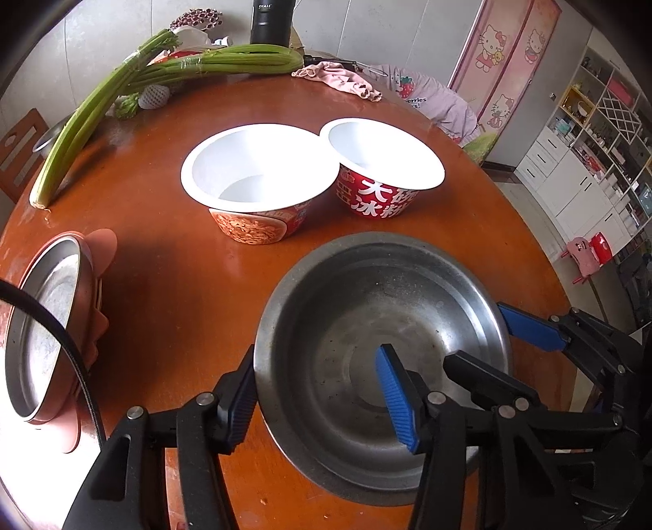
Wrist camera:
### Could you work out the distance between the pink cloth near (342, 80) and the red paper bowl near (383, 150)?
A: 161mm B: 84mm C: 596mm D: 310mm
D

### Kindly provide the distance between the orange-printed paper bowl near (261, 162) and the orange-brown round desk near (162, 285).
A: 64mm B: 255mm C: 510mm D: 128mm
D

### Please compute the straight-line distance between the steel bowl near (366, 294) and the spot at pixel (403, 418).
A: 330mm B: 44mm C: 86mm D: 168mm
C

